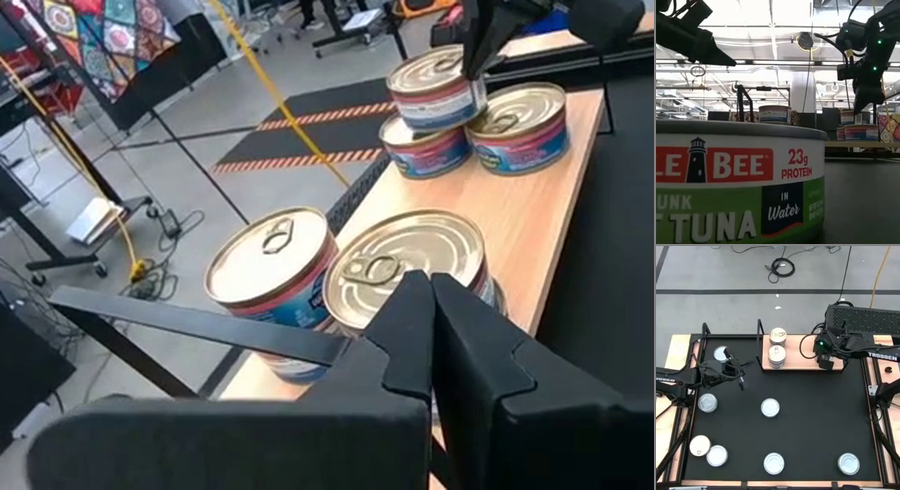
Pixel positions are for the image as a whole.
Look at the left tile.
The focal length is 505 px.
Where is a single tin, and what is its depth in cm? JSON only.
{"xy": [519, 127], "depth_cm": 41.2}
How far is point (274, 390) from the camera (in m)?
0.342
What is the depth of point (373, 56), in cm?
386.4
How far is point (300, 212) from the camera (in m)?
0.355
